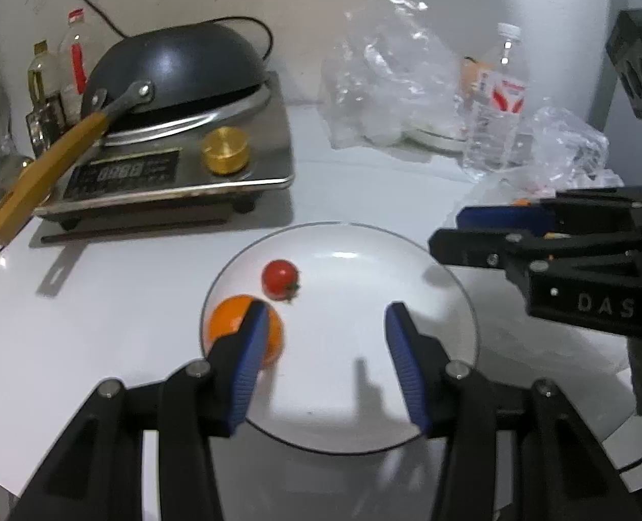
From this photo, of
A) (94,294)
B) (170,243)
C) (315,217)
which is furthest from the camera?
(315,217)

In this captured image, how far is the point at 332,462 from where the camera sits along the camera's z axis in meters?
0.150

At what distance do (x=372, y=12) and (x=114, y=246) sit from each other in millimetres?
424

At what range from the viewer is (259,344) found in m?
0.105

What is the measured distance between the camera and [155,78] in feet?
0.916

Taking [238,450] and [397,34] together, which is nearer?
[238,450]

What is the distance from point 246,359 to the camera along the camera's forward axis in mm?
89

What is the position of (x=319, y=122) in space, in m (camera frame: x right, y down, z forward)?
(-0.002, -0.245, 0.516)

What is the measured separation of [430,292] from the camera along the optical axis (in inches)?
8.78

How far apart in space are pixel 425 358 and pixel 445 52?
0.368 metres

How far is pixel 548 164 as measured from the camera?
30.9 cm

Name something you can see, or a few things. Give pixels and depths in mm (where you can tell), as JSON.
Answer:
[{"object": "upturned black wok", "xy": [180, 62], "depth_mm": 290}, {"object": "induction cooker", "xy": [175, 169], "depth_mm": 241}, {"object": "small red tomato", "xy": [280, 279], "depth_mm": 217}, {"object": "water bottle", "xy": [500, 103]}, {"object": "white plate", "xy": [342, 428], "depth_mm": 157}]

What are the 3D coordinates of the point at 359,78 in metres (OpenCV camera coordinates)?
(0.051, -0.238, 0.357)

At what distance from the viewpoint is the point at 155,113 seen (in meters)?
0.286

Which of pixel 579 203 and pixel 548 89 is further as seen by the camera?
pixel 548 89

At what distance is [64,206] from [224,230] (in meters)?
0.168

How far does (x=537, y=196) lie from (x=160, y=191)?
0.396 meters

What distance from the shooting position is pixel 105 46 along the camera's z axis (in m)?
0.423
